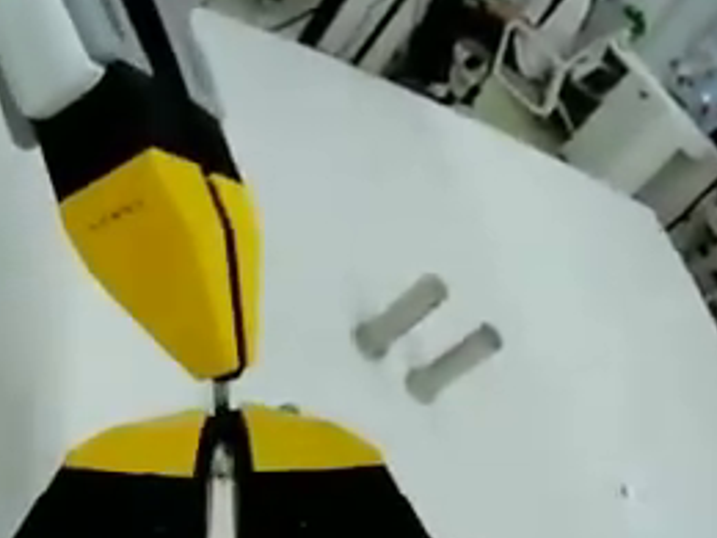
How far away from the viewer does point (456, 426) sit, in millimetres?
about 374 millimetres
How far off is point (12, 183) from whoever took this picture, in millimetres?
about 268 millimetres
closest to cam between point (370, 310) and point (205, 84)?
point (205, 84)
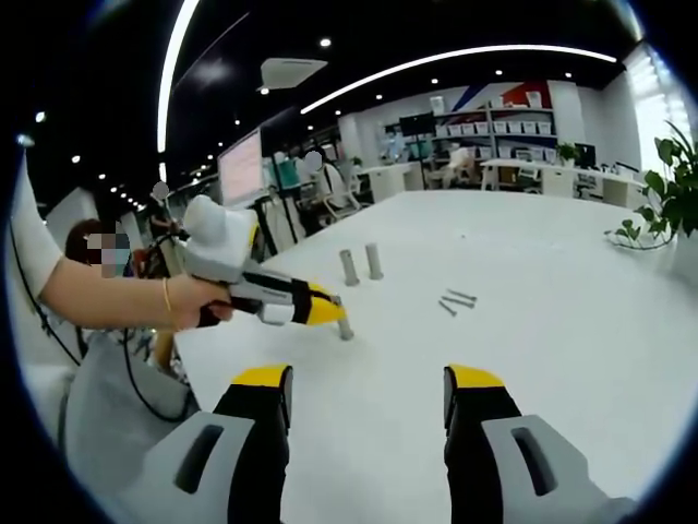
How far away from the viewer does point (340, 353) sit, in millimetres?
about 272 millimetres
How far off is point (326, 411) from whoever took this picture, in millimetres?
about 199 millimetres
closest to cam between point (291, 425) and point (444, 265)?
point (291, 425)
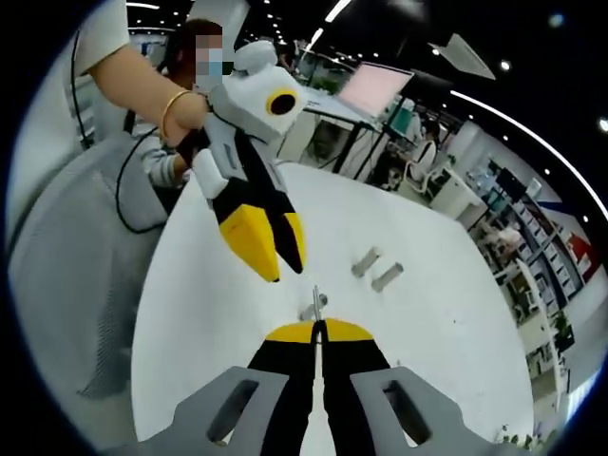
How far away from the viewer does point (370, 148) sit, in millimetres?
about 1899 millimetres
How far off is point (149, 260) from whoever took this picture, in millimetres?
about 236 millimetres
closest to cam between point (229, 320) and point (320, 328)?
point (320, 328)
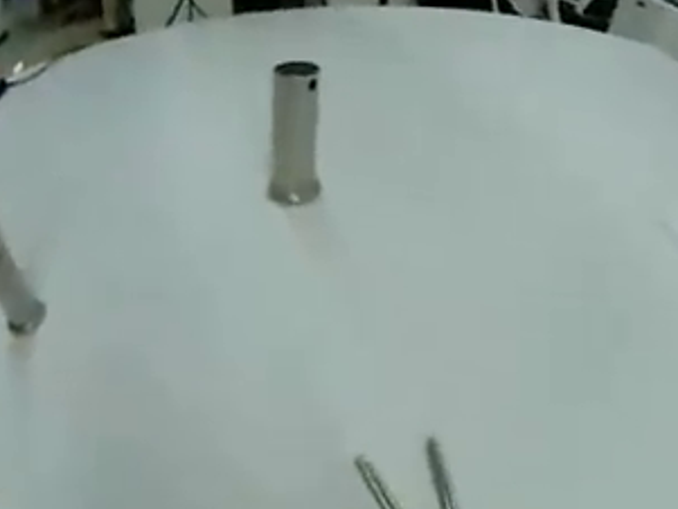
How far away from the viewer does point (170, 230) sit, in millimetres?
about 210 millimetres
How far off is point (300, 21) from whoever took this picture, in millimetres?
about 476 millimetres
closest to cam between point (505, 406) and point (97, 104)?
point (505, 406)
